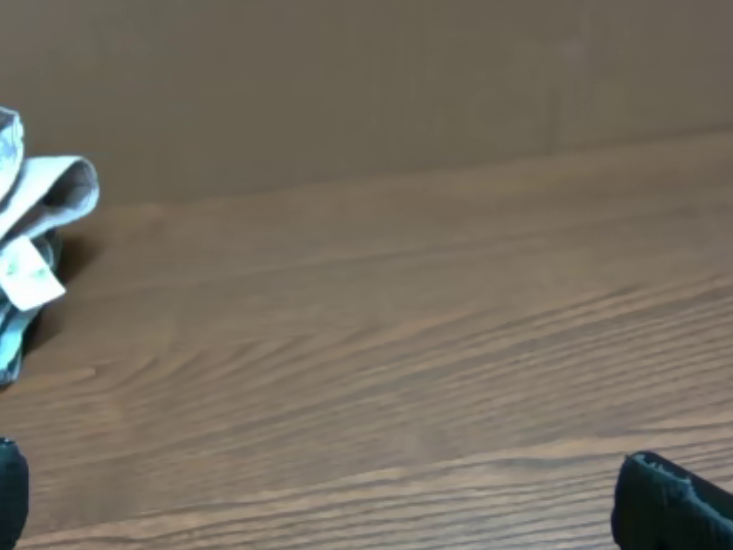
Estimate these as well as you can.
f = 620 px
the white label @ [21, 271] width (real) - 3 centimetres
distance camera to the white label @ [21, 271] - 40 centimetres
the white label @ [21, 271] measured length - 5 centimetres
